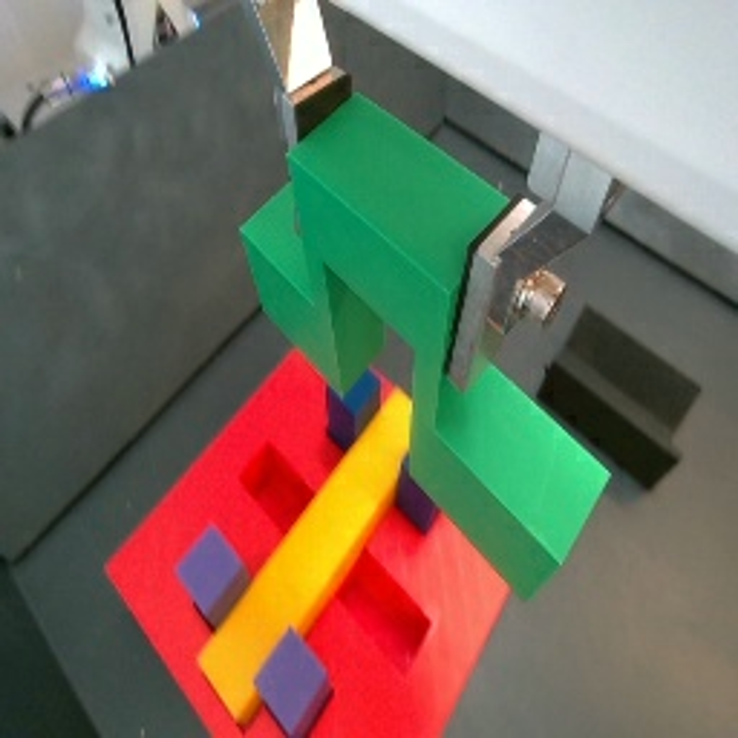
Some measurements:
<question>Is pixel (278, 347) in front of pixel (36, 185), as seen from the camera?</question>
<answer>no</answer>
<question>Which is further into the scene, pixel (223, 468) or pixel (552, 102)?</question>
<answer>pixel (223, 468)</answer>
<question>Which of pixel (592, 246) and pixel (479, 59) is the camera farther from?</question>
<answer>pixel (592, 246)</answer>
